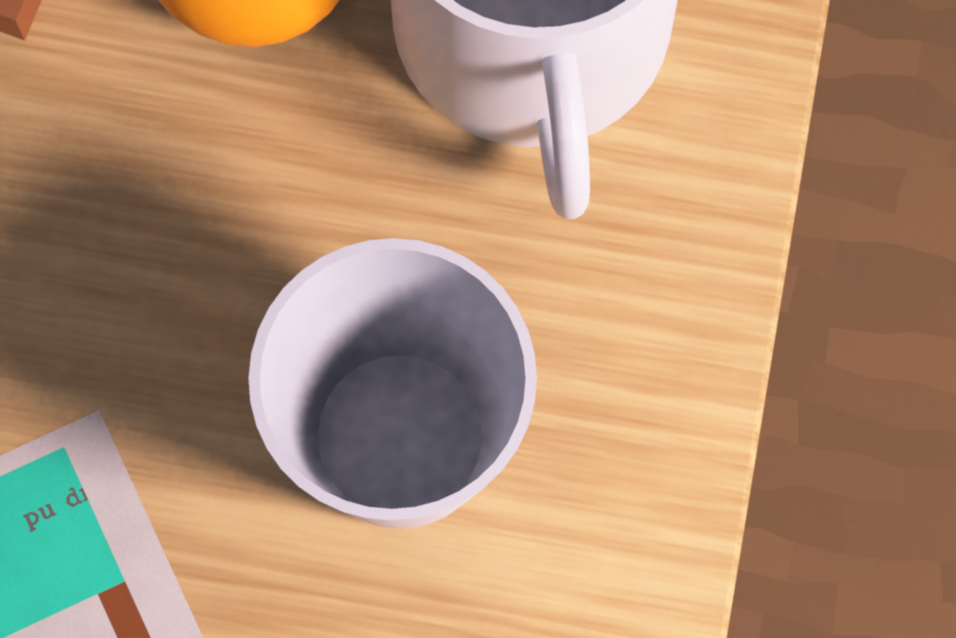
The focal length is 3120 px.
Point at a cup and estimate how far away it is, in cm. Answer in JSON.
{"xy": [393, 381], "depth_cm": 92.5}
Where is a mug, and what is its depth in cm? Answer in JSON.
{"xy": [534, 69], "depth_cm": 87.1}
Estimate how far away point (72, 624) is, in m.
0.91
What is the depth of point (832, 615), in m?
1.68
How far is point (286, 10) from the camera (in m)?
0.91
